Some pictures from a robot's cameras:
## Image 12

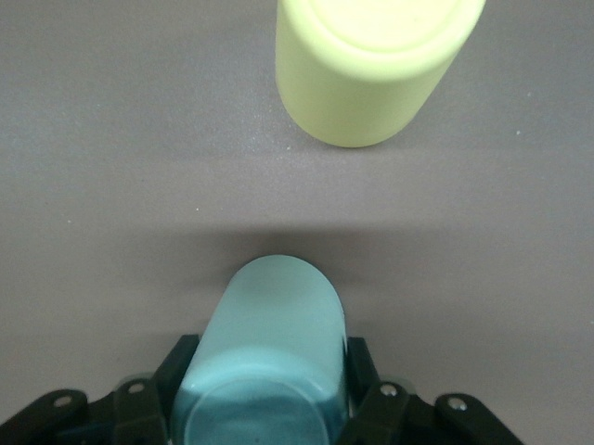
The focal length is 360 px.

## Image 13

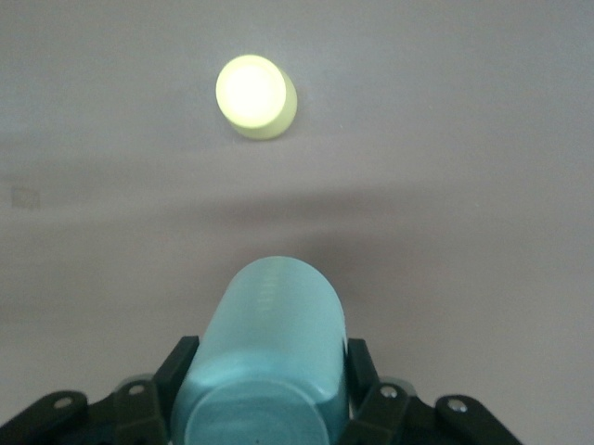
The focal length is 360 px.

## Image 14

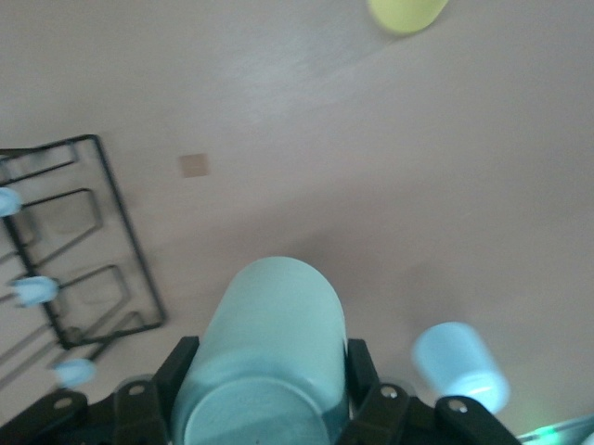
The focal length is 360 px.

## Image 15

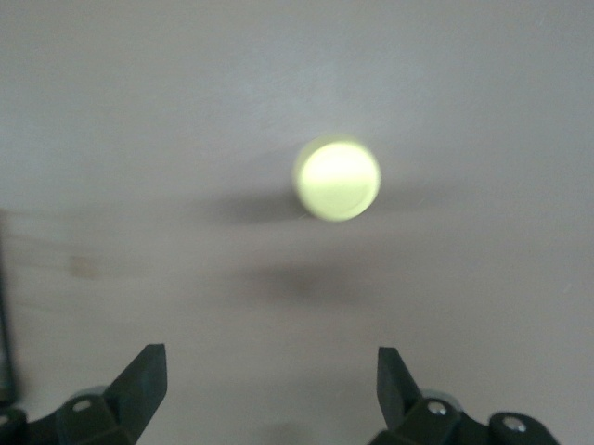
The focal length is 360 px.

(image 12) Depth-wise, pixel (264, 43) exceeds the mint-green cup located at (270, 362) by 6.3 centimeters.
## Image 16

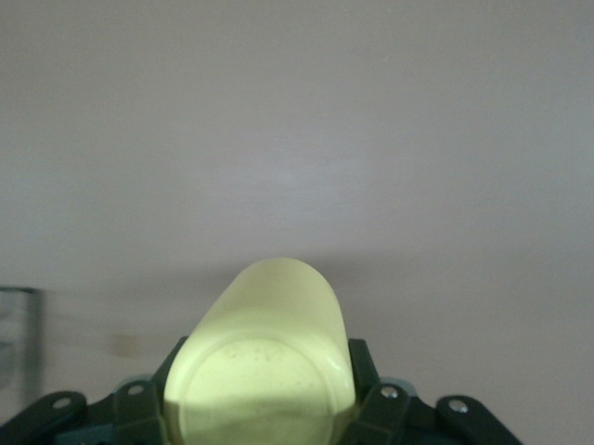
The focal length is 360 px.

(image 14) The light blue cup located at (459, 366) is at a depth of 36.1 centimeters.
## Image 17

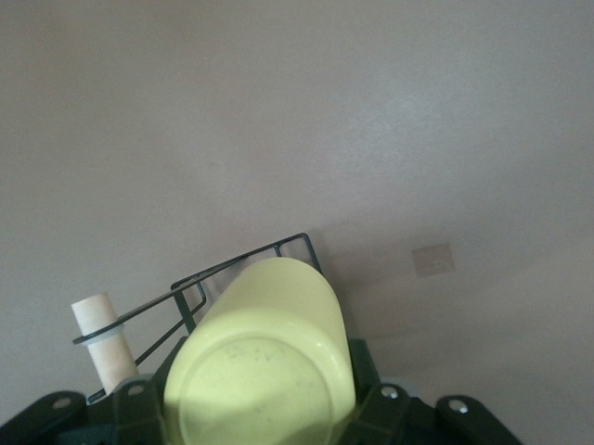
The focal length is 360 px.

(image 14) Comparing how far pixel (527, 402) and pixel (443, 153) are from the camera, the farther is pixel (527, 402).
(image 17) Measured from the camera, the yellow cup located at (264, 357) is 11.0 centimeters away.
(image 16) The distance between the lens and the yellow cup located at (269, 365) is 10.5 centimeters.
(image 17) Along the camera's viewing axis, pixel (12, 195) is 35.8 centimeters out.
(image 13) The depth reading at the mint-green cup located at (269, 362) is 11.1 centimeters.
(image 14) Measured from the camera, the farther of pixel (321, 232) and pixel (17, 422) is pixel (321, 232).
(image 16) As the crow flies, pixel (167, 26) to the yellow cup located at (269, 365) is 39.0 centimeters.
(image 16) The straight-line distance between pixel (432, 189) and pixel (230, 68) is 24.8 centimeters.
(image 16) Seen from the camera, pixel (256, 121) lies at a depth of 37.6 centimeters.
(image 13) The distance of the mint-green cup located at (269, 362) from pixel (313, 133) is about 29.6 centimeters.
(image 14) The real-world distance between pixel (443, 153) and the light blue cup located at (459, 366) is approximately 22.1 centimeters.
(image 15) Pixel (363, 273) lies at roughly 35.7 centimeters from the camera.
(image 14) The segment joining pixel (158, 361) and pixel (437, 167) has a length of 40.1 centimeters.
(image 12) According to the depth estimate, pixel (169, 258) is 18.7 centimeters from the camera.
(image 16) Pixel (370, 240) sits 37.8 centimeters from the camera.
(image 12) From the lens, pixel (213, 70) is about 17.7 centimeters away.
